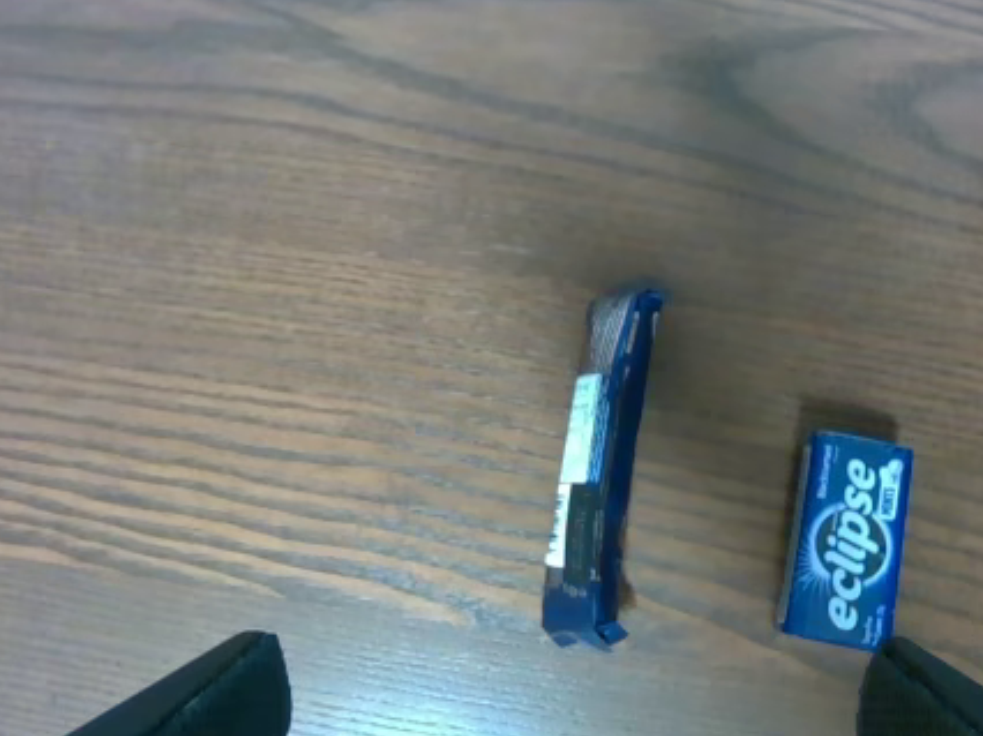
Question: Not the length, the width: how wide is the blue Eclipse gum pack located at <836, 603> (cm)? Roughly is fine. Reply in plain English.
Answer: Side to side, the width of the blue Eclipse gum pack located at <836, 603> is about 4 centimeters.

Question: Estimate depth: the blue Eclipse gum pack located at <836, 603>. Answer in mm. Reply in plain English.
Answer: The estimated depth of the blue Eclipse gum pack located at <836, 603> from the camera is 269 millimeters.

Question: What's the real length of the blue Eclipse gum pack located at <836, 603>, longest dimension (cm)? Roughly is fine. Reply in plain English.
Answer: Measured along its longest side, the blue Eclipse gum pack located at <836, 603> is about 8 centimeters.

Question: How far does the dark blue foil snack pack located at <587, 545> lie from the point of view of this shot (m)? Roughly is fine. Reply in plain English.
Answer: The dark blue foil snack pack located at <587, 545> is at a depth of 0.27 meters.

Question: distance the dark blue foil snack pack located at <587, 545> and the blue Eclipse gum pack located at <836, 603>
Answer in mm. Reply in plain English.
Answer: As the crow flies, the dark blue foil snack pack located at <587, 545> to the blue Eclipse gum pack located at <836, 603> is 92 millimeters.

